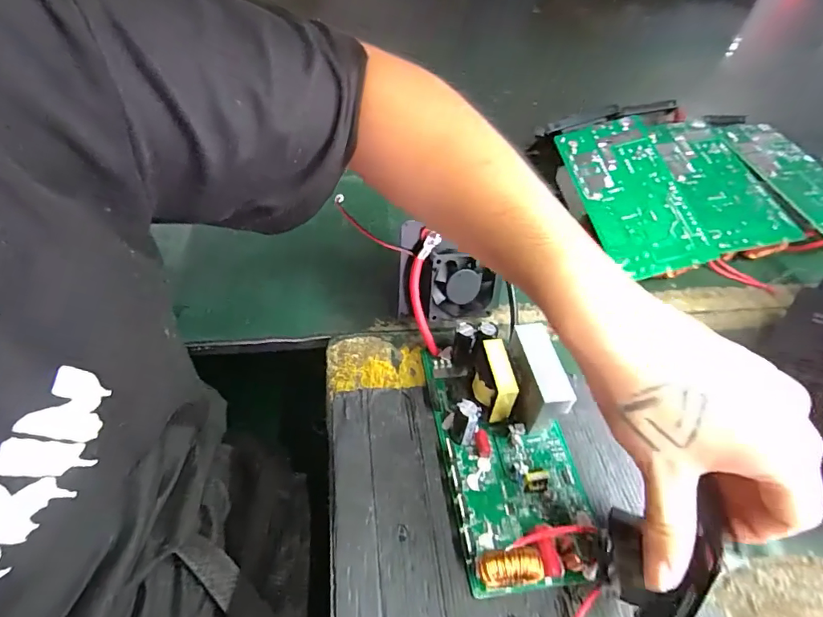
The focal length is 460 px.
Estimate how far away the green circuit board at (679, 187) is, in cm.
49.5
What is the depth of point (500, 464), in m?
0.309
